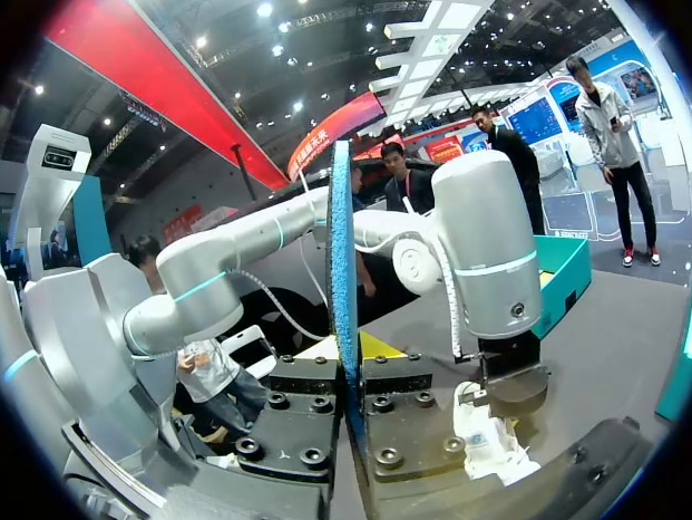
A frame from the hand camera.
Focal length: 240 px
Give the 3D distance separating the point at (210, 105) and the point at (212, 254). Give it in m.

5.60

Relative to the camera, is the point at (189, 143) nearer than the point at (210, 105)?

No

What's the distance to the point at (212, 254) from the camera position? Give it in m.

0.38

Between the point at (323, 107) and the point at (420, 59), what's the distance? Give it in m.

3.14

